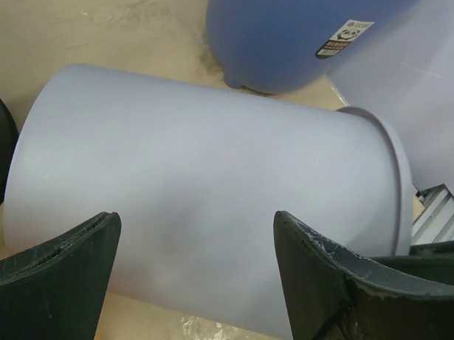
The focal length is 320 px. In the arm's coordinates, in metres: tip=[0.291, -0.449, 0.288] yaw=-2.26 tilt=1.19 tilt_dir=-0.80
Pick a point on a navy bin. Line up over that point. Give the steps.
Navy bin: at (283, 29)
Where the gripper would land: (168, 236)
Offset right in the picture ~ 0.115 m
Offset up in the picture ~ 0.225 m
Picture right, in the arm's axes = (cos(yaw), sin(yaw)) = (cos(-2.26), sin(-2.26)) = (-0.636, -0.772)
Picture up, in the arm's axes = (-sin(yaw), cos(yaw)) = (0.772, -0.636)
Move = offset right * picture right + offset up * picture up = 0.115 * (-0.636, -0.772) + 0.225 * (0.772, -0.636) = (0.101, -0.232) m
Target = tip + move = (0.291, -0.449) + (0.101, -0.232) = (0.392, -0.681) m
Distance to move = sqrt(0.101**2 + (-0.232)**2) = 0.253 m
Lined up already (within 0.02 m)? 0.253 >= 0.02, so no
